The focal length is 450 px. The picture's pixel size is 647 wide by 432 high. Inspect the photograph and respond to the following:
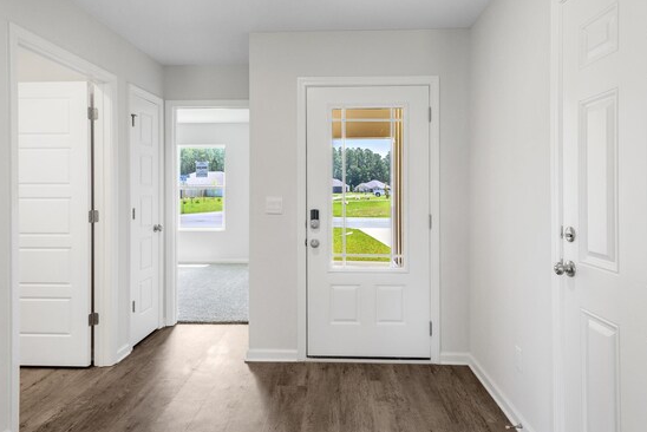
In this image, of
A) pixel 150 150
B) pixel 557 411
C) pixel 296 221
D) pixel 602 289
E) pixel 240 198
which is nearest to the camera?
pixel 602 289

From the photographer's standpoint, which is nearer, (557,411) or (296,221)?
(557,411)

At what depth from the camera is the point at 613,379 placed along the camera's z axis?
1.55 meters

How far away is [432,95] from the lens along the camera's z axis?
3241 millimetres

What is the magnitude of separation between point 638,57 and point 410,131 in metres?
1.91

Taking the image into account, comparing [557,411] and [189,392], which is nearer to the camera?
[557,411]

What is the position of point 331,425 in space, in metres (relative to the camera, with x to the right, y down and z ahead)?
(0.04, 1.12, 2.40)

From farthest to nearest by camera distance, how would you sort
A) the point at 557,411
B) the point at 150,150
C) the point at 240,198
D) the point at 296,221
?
1. the point at 240,198
2. the point at 150,150
3. the point at 296,221
4. the point at 557,411

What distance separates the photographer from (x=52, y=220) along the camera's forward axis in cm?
319

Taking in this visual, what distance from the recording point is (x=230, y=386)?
9.51ft

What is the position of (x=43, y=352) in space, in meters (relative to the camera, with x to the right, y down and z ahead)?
(-2.02, 0.98, 3.22)

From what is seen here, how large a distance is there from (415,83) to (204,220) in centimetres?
567

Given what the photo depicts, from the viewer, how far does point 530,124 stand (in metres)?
2.20

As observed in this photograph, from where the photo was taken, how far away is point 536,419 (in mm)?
2168

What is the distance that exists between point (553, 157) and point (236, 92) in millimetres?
2999

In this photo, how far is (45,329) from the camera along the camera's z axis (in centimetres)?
321

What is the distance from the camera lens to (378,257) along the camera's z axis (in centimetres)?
332

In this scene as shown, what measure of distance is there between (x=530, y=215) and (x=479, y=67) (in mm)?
1267

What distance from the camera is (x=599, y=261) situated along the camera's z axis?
164 cm

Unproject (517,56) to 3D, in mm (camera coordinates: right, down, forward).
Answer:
(1033, -852, 2358)

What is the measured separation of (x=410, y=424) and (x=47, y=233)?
2746mm

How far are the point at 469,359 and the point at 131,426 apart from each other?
2251mm

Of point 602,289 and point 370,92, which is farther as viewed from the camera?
point 370,92
